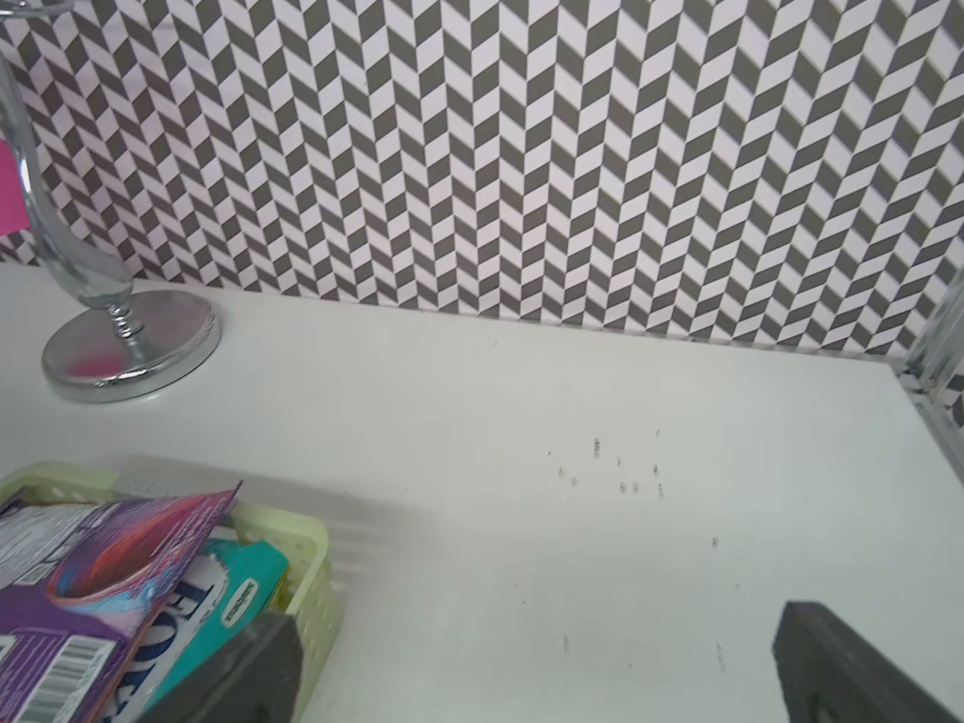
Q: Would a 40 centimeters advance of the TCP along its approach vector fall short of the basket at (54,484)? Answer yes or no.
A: no
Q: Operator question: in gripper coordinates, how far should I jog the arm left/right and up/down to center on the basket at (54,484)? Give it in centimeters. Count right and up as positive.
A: [-29.5, -13.6]
